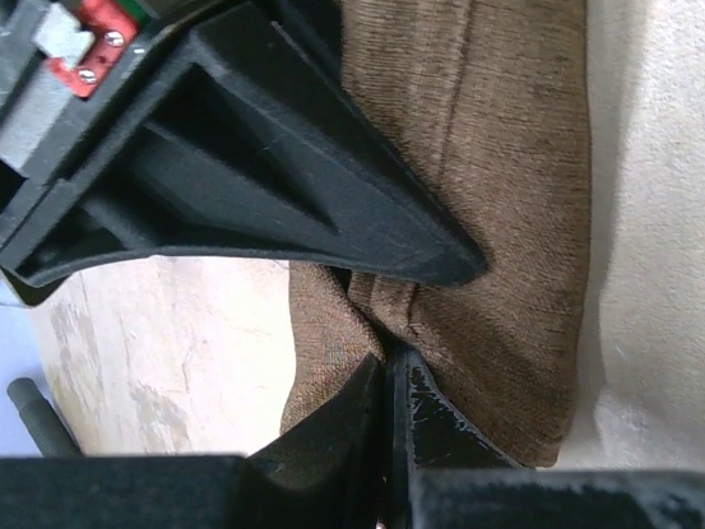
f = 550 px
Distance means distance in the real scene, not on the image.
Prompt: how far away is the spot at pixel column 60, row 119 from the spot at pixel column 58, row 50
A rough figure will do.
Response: 16 mm

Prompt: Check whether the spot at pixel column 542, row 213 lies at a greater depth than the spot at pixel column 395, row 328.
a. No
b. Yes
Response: a. No

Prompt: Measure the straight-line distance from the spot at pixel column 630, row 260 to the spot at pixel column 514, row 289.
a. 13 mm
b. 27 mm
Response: b. 27 mm

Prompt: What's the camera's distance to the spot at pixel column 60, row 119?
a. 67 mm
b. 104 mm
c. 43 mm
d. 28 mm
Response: b. 104 mm

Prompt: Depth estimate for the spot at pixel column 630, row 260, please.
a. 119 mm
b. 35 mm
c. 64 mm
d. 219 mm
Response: a. 119 mm

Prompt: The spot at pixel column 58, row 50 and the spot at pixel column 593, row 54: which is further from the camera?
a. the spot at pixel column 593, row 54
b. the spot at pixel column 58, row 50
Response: a. the spot at pixel column 593, row 54

